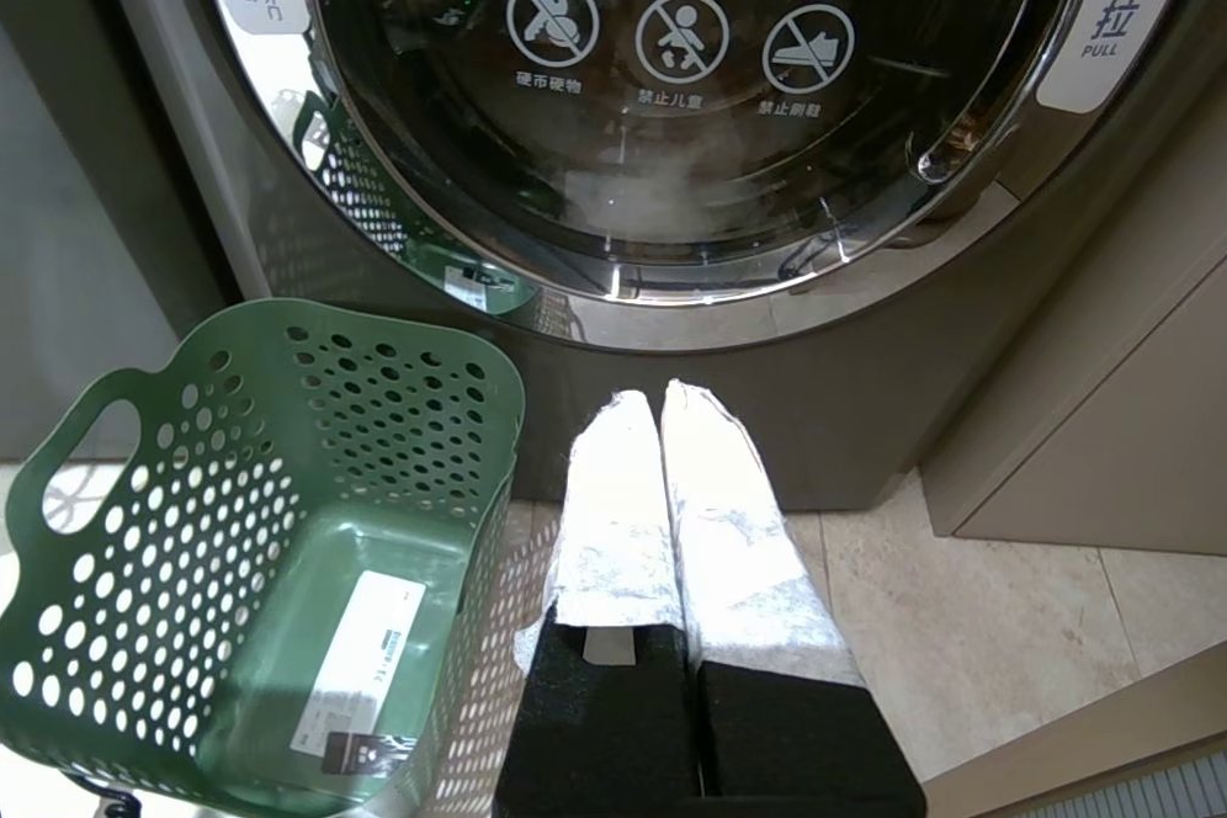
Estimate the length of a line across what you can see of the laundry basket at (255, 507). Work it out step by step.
Actual size: about 43.3 cm
Opposite edges: (198, 805), (296, 299)
Size in pixels = sqrt((296 - 198)^2 + (805 - 299)^2) = 515 px
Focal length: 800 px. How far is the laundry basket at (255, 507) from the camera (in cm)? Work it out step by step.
Distance = focal length * actual size / size in pixels = 800 * 43.3 / 515 = 67.3 cm
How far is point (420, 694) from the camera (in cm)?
76.1
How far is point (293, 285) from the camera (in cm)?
63.1
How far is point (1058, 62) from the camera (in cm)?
44.1
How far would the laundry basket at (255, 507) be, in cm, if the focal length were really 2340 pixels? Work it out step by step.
Distance = focal length * actual size / size in pixels = 2340 * 43.3 / 515 = 196.7 cm
